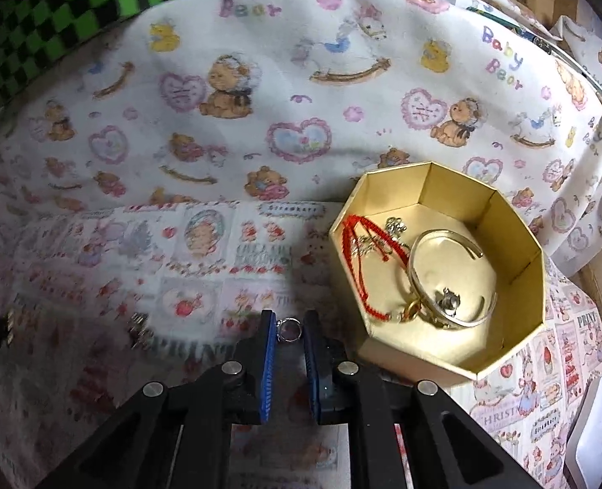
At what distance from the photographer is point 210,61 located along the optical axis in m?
0.10

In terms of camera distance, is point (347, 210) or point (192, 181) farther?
point (192, 181)

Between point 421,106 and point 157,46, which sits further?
point 421,106

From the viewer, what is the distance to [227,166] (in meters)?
0.15

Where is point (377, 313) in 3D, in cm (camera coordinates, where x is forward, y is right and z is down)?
(11.4, 3.6, 3.2)

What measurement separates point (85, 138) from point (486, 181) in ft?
0.94

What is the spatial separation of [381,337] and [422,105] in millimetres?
118

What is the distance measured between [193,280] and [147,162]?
3.45 inches

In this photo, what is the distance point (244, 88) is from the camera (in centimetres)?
11.0

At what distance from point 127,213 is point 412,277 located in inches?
8.17

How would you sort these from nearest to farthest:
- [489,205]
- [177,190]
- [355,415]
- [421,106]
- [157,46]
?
[355,415] → [157,46] → [421,106] → [489,205] → [177,190]

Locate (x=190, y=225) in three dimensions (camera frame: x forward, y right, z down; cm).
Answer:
(16.5, -7.5, -1.3)

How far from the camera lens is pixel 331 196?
0.17 meters

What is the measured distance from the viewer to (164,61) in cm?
9.2

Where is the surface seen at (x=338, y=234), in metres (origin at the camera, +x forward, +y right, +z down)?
(0.117, 0.017, -0.004)

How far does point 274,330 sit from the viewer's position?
0.11 m

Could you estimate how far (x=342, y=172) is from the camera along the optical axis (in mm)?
156

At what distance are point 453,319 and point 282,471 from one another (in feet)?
0.37

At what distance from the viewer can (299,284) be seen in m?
0.14

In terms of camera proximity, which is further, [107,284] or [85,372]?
[107,284]

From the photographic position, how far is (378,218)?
163mm

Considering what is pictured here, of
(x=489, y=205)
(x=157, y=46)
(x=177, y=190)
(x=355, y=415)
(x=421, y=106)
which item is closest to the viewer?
(x=355, y=415)

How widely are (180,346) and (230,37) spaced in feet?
0.51
